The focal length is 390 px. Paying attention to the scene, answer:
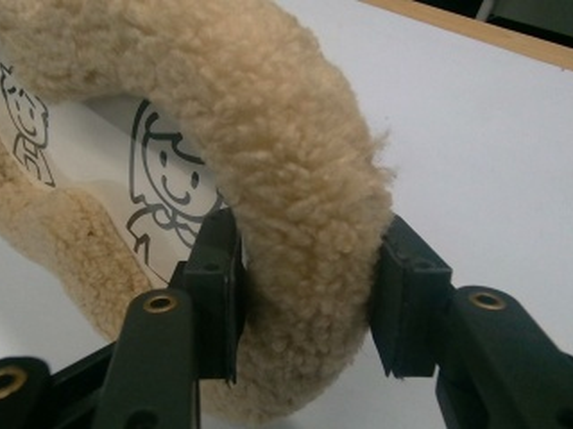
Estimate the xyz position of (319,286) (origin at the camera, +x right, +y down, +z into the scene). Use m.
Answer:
(0.007, 0.015, 0.080)

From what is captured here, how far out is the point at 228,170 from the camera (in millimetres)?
77

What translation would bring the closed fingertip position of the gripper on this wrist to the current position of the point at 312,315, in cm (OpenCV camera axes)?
(0.3, 1.5, -3.1)

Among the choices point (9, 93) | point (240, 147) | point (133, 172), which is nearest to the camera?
point (240, 147)

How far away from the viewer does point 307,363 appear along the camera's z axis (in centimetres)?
8.5

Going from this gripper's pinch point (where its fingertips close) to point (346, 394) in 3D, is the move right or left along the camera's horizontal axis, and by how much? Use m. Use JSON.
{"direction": "right", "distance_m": 0.021}

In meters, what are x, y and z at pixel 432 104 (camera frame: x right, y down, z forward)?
(0.105, -0.080, 0.288)

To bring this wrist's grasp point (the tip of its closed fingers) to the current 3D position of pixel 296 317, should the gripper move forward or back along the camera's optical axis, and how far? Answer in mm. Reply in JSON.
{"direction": "back", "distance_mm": 31}

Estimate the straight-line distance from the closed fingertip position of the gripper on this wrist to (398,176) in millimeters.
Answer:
143

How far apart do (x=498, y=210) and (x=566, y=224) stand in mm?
37

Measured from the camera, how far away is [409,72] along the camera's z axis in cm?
31.5

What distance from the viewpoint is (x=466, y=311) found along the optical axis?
68mm

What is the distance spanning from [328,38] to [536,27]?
5.299 feet

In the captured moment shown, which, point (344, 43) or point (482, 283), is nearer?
point (482, 283)

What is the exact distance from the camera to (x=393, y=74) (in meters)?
0.311

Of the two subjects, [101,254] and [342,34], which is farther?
[342,34]

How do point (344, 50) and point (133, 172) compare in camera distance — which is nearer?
point (133, 172)

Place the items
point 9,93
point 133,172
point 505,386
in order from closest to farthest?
point 505,386 → point 133,172 → point 9,93

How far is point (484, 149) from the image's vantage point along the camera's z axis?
261 mm

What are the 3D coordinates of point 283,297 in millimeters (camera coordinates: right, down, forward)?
(-1, 17, 82)

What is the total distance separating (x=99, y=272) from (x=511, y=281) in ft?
0.609

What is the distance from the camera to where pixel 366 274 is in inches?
3.29

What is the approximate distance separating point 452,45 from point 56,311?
1.207 feet

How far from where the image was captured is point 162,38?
7.4 cm

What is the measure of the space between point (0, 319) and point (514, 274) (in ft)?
0.769

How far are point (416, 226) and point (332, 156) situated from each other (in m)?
0.149

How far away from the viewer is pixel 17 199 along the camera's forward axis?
0.508ft
